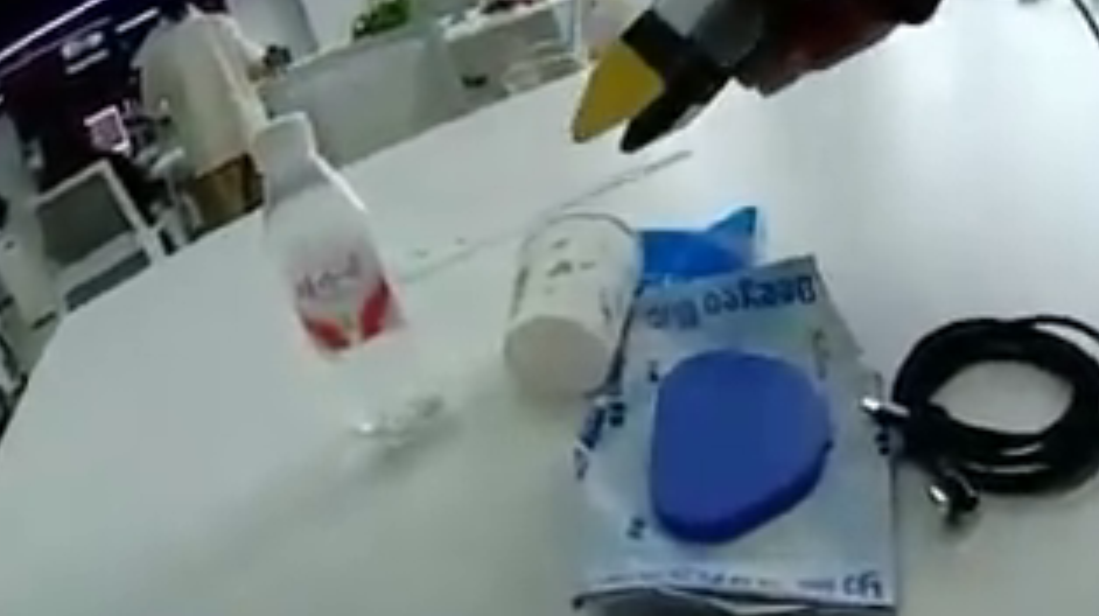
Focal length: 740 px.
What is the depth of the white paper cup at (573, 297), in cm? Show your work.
Physical size ≈ 9.6 cm
Endpoints: (555, 395), (588, 216)
Size in pixels = √((588 - 555)² + (395 - 216)²) = 182 px
Depth = focal length × physical size / size in pixels = 740 × 9.6 / 182 = 39.0 cm
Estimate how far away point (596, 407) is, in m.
0.342
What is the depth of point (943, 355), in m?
0.301
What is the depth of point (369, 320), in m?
0.344
